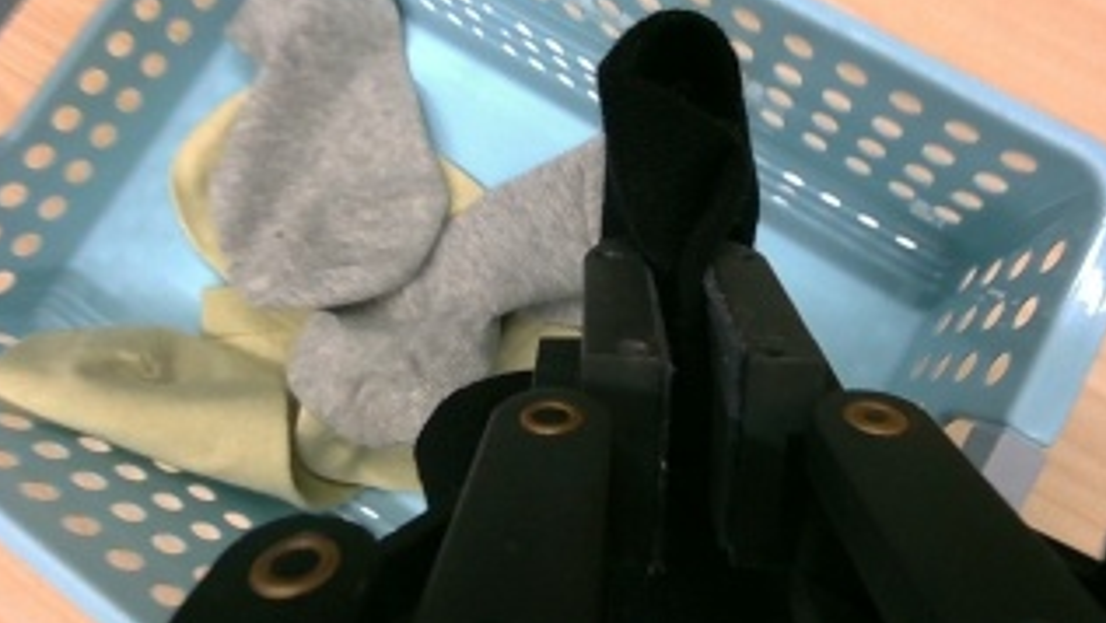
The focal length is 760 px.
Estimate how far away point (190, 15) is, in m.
0.265
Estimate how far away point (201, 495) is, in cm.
23.2
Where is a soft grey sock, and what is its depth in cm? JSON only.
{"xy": [327, 183], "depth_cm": 25.2}
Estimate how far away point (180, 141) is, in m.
0.279
